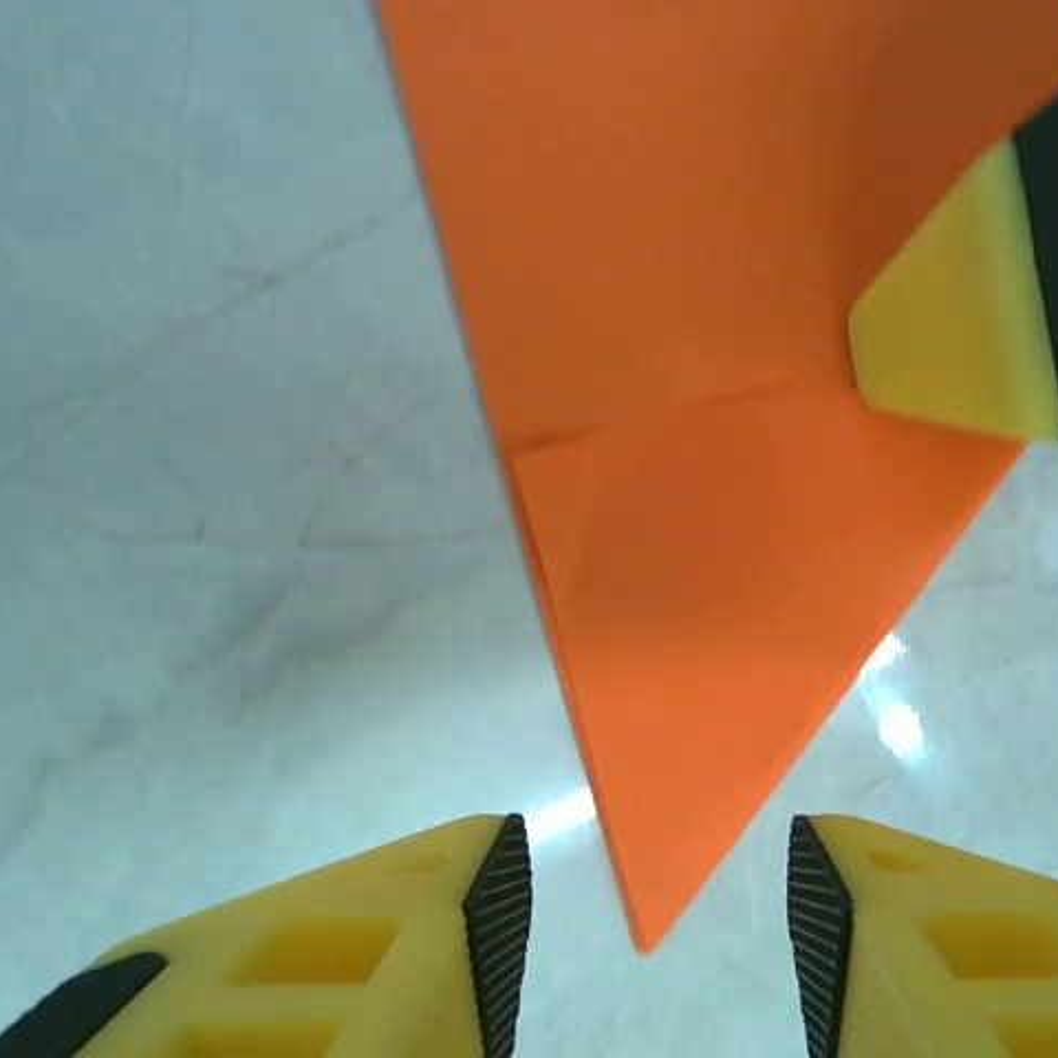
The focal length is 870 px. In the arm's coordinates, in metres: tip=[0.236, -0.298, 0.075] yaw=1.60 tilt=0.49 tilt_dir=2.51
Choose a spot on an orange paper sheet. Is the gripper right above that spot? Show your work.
Orange paper sheet: pixel (671, 186)
Where the gripper would land: (548, 716)
Offset right in the picture ≈ 0.022 m
Offset up in the picture ≈ 0.088 m
Picture right, in the arm's axes = (cos(yaw), sin(yaw)) = (cos(1.60), sin(1.60)) = (-0.029, 1.000)
Picture up, in the arm's axes = (-sin(yaw), cos(yaw)) = (-1.000, -0.029)
Move = offset right × picture right + offset up × picture up = 0.022 × (-0.029, 1.000) + 0.088 × (-1.000, -0.029) = (-0.089, 0.019) m
Goal = tip + move = (0.236, -0.298) + (-0.089, 0.019) = (0.147, -0.279) m
Distance to move = √((-0.089)² + 0.019²) = 0.091 m
Lined up (within 0.02 m)? 0.091 ≥ 0.02, so no
